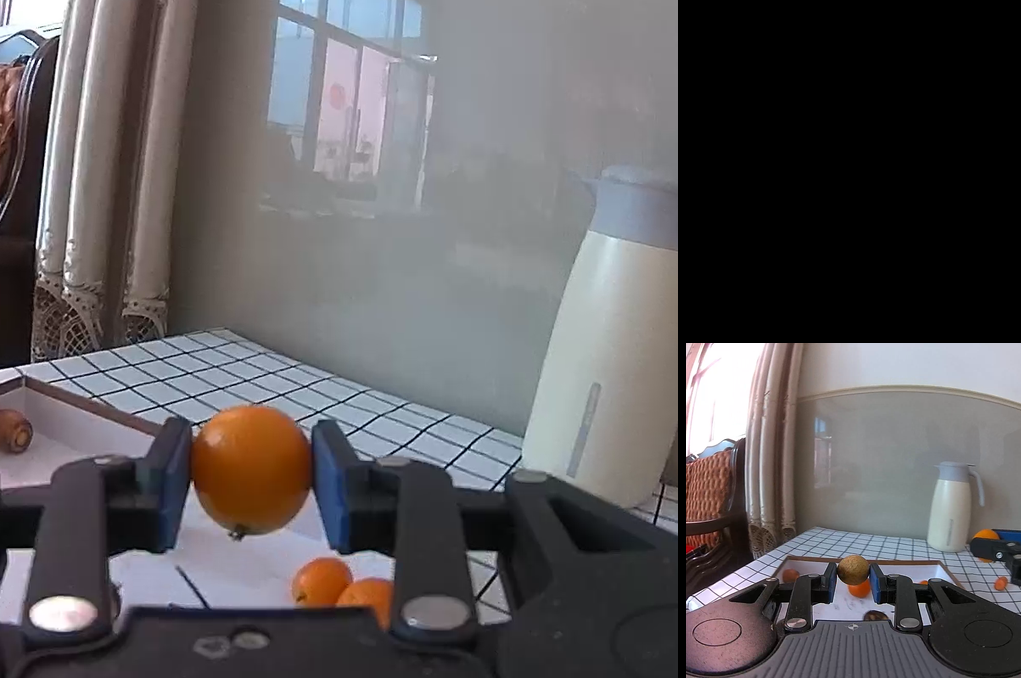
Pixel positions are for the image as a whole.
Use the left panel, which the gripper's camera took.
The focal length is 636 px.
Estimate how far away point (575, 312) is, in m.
0.454
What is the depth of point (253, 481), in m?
0.122
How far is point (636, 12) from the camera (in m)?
0.480
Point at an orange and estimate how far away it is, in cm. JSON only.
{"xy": [253, 464], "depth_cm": 12.3}
